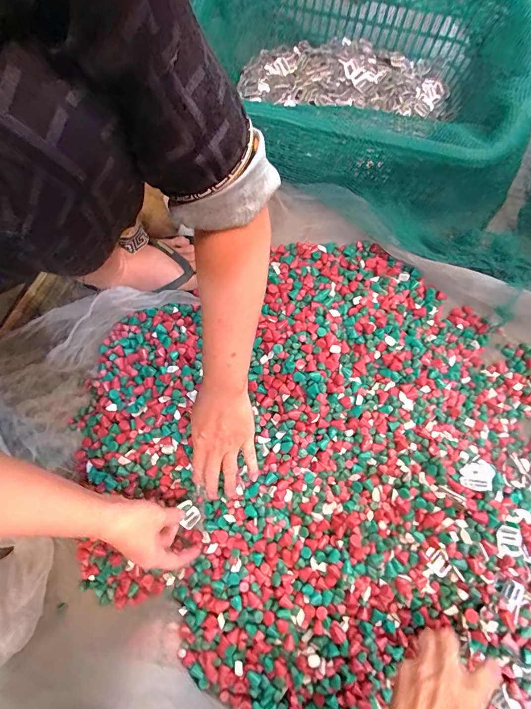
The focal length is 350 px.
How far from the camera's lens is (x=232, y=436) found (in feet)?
1.427

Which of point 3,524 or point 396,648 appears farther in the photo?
point 396,648

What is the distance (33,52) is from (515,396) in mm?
635

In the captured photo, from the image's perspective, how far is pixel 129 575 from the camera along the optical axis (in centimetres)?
47.4

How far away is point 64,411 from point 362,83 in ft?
2.333

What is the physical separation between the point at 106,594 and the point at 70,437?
212mm

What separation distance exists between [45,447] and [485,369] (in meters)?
0.643

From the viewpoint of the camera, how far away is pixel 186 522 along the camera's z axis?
0.461 m

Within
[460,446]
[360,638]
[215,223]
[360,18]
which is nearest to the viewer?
[215,223]

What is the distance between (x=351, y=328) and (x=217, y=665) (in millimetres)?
461

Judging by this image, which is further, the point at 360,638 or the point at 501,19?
the point at 501,19

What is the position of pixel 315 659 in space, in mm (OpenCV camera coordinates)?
(62, 374, 435)

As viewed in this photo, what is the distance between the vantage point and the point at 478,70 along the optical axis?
587mm

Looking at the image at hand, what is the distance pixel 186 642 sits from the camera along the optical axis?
438 mm

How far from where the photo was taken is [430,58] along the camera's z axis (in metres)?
0.620

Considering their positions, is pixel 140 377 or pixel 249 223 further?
pixel 140 377

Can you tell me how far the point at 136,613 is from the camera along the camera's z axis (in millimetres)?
459

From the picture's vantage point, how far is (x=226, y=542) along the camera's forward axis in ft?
1.520

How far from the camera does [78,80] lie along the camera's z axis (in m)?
0.188

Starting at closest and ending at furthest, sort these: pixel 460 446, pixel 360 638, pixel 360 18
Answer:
pixel 360 638 < pixel 460 446 < pixel 360 18

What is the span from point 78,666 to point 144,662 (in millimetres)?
76

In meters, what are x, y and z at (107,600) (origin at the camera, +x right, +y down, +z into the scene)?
(-0.206, 0.319, 0.461)

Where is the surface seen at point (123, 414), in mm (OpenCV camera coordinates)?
(-202, 85, 503)
